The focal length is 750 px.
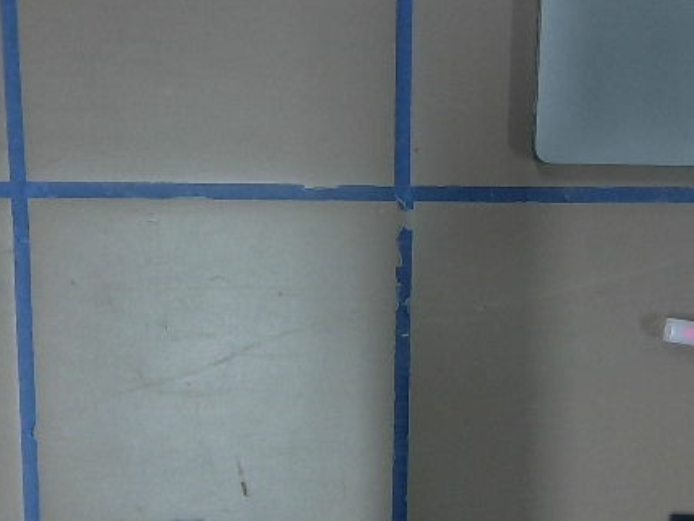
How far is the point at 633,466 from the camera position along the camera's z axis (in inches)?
19.50

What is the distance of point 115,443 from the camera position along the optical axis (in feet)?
1.631

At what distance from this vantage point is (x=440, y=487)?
49.9 centimetres

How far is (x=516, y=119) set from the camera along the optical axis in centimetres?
46.7

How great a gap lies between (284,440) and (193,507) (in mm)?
76

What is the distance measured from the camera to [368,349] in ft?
1.599

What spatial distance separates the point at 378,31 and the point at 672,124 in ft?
0.626

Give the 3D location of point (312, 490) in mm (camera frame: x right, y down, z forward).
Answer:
(-23, 153, 500)

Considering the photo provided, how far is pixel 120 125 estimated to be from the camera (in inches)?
18.56

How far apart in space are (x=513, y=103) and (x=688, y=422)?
0.794 feet

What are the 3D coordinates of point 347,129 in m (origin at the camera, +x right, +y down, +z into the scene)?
(0.001, -0.082, 0.469)

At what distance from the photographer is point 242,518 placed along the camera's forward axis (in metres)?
0.503

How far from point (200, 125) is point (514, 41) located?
202 mm

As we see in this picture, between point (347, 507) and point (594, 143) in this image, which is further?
point (347, 507)

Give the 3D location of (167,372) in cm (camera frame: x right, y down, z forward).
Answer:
(-11.6, 7.2, 49.1)

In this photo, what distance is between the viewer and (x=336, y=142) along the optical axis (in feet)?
1.544

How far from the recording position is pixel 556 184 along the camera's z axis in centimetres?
47.2

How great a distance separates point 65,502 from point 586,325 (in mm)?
362

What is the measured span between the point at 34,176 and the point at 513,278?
309 mm
